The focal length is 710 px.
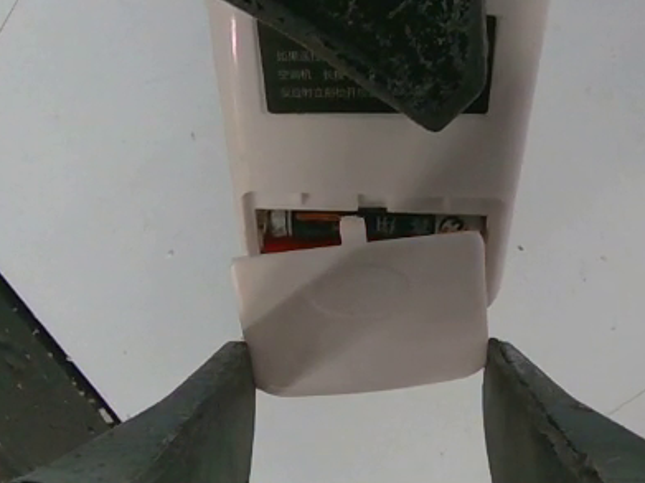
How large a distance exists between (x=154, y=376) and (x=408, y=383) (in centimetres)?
16.6

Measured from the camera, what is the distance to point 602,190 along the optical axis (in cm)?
26.2

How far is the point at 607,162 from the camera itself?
0.260 metres

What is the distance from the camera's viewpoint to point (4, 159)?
277 millimetres

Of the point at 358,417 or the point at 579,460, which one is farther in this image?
the point at 358,417

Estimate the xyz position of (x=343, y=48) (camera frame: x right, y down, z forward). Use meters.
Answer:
(0.003, -0.027, 0.101)

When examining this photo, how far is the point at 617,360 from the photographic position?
10.60 inches

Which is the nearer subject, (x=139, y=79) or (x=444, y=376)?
(x=444, y=376)

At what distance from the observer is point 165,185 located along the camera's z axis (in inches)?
10.79

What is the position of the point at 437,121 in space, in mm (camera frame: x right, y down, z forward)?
(18, -18, 109)

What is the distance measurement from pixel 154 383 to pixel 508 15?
220 millimetres

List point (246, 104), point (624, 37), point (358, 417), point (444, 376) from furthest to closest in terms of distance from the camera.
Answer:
point (358, 417) > point (624, 37) > point (444, 376) > point (246, 104)

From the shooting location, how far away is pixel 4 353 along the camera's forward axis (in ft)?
0.935

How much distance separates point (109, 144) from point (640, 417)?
0.232 m

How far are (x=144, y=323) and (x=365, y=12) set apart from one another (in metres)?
0.209

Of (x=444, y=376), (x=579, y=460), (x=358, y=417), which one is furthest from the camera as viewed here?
(x=358, y=417)

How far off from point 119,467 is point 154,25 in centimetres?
21.5

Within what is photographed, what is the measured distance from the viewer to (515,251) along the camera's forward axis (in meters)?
0.267

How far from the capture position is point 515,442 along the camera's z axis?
106 mm

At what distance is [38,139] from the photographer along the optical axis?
275 mm

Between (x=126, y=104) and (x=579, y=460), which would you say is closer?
(x=579, y=460)

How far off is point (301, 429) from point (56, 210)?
127 millimetres

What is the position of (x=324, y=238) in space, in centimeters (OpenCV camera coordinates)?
(0.1, -0.1, 14.0)
